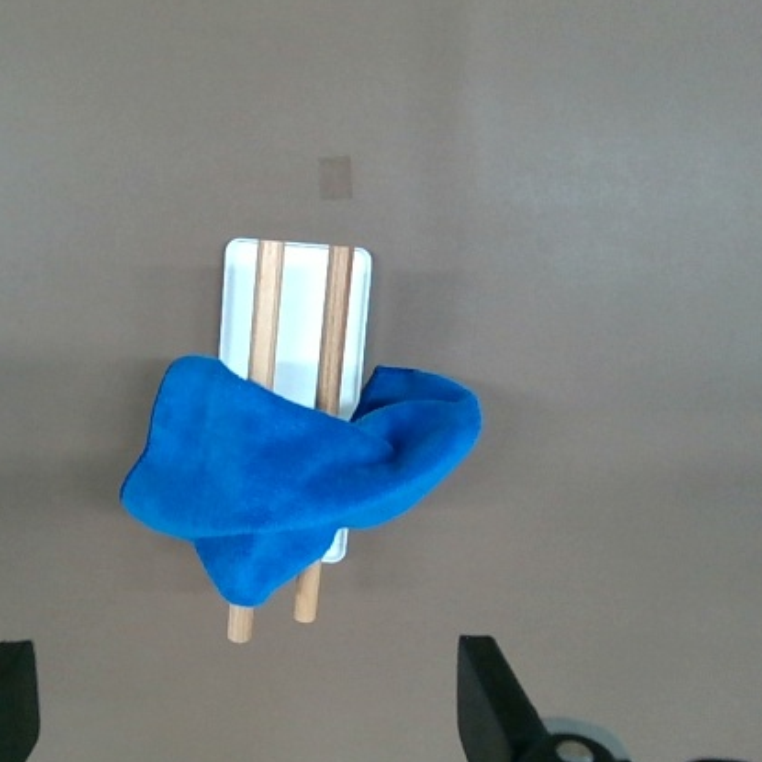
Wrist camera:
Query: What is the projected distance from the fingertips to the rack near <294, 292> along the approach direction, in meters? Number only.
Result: 0.281
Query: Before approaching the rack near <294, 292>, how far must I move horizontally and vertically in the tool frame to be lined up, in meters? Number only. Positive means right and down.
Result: 0.009, -0.093
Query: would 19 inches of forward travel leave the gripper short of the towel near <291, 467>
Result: No
